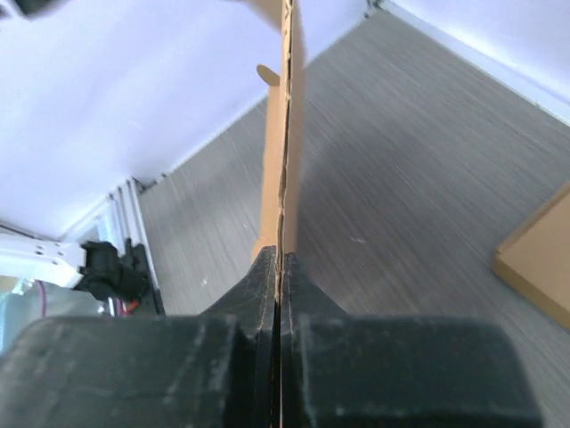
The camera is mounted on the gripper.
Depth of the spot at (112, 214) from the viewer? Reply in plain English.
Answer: 85.8 centimetres.
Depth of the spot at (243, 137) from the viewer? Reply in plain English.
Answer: 76.2 centimetres.
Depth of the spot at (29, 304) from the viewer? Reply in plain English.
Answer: 85.6 centimetres.
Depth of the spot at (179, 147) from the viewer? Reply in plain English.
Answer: 88.6 centimetres.
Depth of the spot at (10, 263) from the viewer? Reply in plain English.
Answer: 50.6 centimetres.
